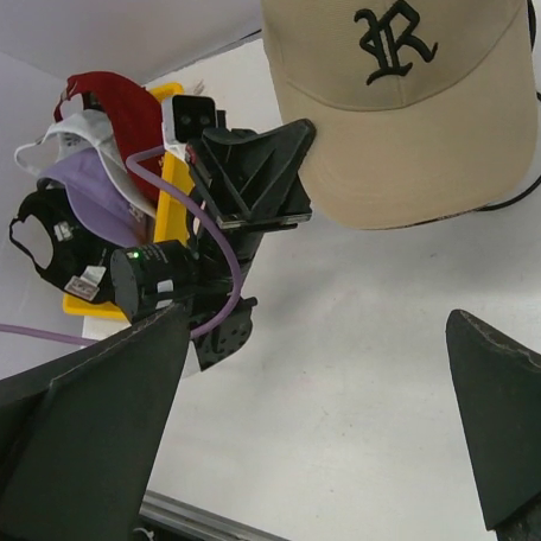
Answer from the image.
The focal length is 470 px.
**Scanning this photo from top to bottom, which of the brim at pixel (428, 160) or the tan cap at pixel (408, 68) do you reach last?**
The brim.

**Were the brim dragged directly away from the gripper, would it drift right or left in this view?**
Right.

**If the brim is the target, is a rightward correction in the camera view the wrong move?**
No.

